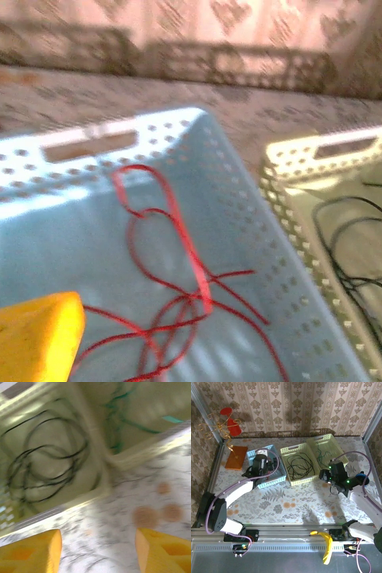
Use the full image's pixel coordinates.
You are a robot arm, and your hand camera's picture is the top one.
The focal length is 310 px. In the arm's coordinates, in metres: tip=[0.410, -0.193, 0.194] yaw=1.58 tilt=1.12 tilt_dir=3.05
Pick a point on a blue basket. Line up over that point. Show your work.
Blue basket: pixel (235, 191)
Going straight down, the gripper lands at: (192, 379)
Gap right in the picture ≈ 0.023 m
Gap up in the picture ≈ 0.129 m
Picture right, in the arm's axes = (cos(yaw), sin(yaw)) = (cos(1.58), sin(1.58)) = (-0.009, 1.000)
Picture up, in the arm's axes = (-sin(yaw), cos(yaw)) = (-1.000, -0.009)
Move = gap right × picture right + gap up × picture up = 0.023 × (-0.009, 1.000) + 0.129 × (-1.000, -0.009) = (-0.129, 0.022) m
Goal = tip + move = (0.410, -0.193) + (-0.129, 0.022) = (0.281, -0.171) m
Length of the move = √((-0.129)² + 0.022²) = 0.131 m
Lined up to begin with (within 0.02 m)? 0.131 ≥ 0.02, so no
